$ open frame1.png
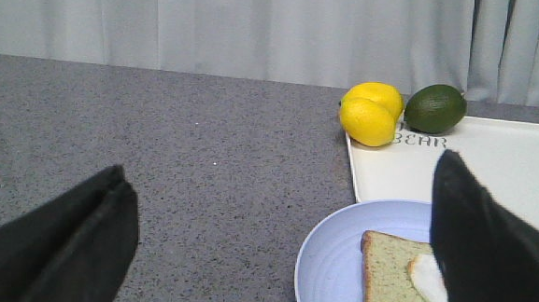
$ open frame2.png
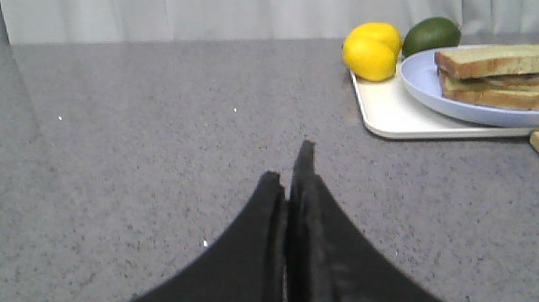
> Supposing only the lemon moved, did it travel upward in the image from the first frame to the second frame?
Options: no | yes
yes
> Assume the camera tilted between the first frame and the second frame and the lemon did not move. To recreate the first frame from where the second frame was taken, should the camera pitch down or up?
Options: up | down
up
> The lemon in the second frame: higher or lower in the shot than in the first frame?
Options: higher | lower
higher
